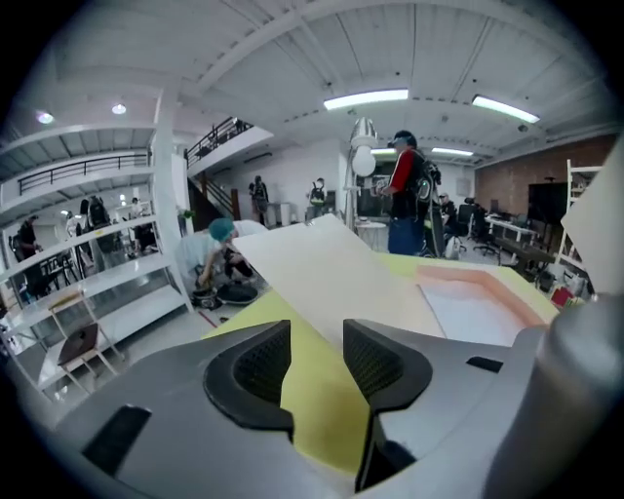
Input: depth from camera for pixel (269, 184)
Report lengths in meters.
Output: 4.737 m
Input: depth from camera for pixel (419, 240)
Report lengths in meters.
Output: 1.233 m
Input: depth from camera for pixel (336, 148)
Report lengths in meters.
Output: 3.719 m
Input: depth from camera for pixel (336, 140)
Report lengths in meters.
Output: 3.656 m
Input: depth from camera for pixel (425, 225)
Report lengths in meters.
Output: 1.159 m
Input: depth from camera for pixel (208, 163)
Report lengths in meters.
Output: 4.242 m
